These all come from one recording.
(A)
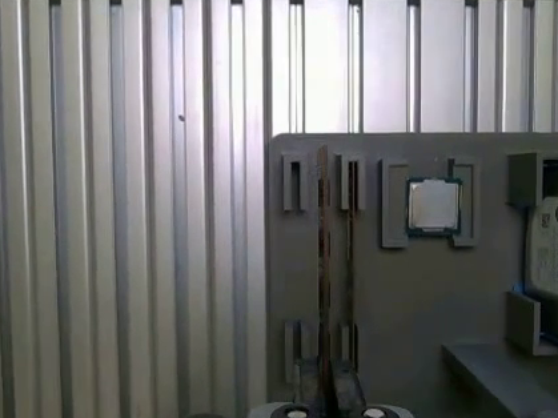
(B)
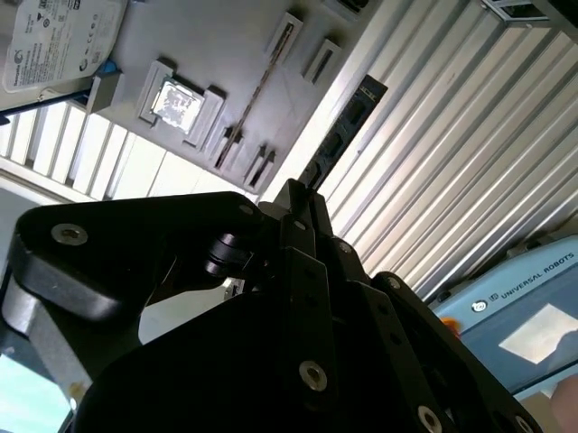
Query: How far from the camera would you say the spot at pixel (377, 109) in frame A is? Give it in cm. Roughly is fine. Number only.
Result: 35
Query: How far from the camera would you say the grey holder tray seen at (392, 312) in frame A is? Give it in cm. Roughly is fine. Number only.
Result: 35
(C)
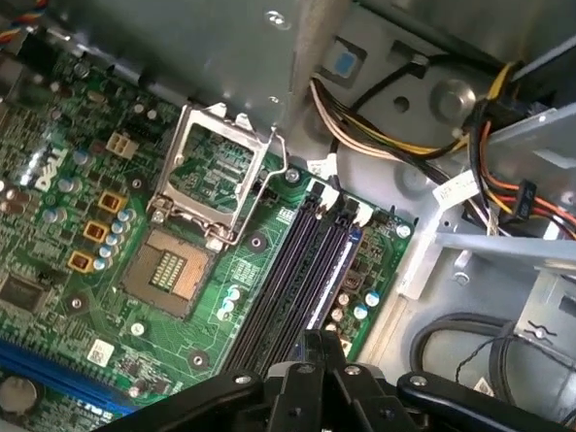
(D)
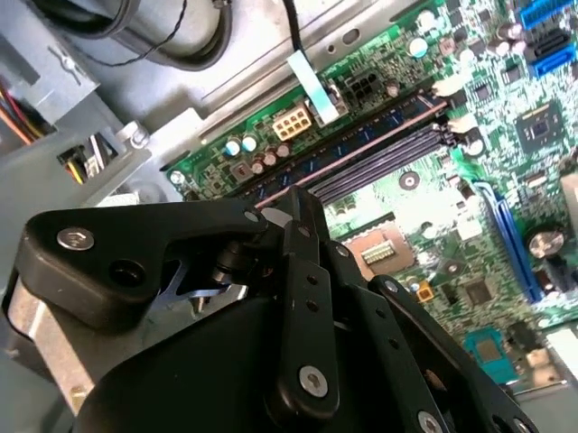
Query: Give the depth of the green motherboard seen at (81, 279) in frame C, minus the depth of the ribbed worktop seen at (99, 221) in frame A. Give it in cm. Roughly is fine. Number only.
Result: -14
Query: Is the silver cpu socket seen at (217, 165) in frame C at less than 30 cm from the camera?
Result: yes
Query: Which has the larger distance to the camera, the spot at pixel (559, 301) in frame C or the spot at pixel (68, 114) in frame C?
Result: spot at pixel (68, 114) in frame C
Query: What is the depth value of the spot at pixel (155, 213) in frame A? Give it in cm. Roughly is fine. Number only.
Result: 35
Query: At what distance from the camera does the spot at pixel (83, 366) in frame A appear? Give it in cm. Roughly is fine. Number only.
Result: 36
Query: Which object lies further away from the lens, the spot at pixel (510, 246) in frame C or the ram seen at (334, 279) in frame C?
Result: ram seen at (334, 279) in frame C
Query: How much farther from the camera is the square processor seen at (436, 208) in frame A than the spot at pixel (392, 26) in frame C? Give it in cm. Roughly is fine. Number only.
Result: 10
